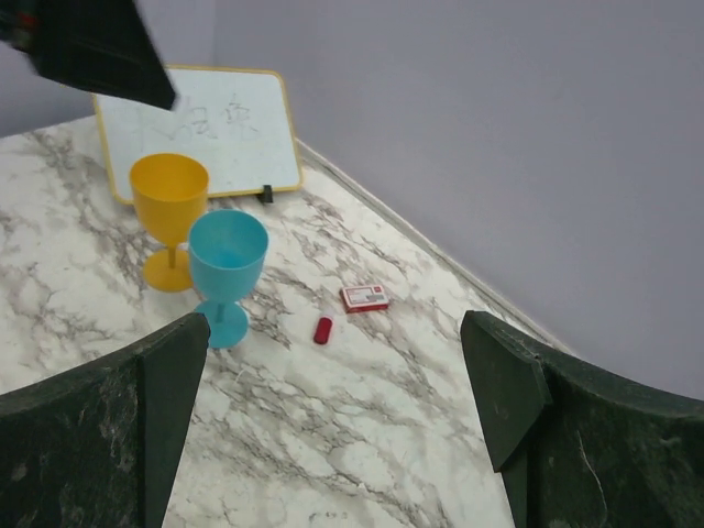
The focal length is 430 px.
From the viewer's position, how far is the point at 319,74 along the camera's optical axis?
0.786m

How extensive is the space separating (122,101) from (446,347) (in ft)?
1.953

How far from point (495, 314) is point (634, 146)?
1.057 ft

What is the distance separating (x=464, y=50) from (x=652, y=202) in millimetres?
330

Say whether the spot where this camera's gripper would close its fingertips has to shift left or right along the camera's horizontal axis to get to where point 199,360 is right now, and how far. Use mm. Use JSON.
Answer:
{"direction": "left", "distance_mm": 43}

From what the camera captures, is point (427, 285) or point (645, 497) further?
point (427, 285)

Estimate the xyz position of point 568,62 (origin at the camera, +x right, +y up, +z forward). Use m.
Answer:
(0.272, 0.259, 0.545)

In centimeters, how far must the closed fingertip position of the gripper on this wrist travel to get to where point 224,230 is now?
36.3

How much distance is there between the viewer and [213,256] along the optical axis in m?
0.483

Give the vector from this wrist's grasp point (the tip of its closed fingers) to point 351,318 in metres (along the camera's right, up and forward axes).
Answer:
(0.003, -0.058, 0.486)

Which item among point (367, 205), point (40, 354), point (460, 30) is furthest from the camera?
point (367, 205)

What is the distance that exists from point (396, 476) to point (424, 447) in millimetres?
55

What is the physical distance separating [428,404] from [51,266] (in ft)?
1.707

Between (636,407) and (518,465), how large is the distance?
46 millimetres

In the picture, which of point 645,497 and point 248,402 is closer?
point 645,497

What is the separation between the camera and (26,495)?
6.6 cm

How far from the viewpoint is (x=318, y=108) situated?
2.706ft

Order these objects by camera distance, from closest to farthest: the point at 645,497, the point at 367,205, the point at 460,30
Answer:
the point at 645,497 < the point at 460,30 < the point at 367,205

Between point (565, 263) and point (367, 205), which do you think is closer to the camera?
point (565, 263)

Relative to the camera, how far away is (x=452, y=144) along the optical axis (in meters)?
0.696

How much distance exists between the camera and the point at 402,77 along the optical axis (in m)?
0.692

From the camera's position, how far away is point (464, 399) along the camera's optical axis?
23.81 inches

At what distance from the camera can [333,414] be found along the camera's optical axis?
0.534 meters

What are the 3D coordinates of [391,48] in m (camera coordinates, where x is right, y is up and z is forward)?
(0.058, 0.343, 0.679)

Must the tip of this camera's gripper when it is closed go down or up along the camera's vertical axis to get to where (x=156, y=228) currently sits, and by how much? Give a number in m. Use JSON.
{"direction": "up", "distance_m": 0.061}

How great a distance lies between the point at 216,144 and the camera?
0.682m

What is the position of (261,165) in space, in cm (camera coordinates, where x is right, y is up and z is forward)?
(-15.4, 16.7, 71.7)
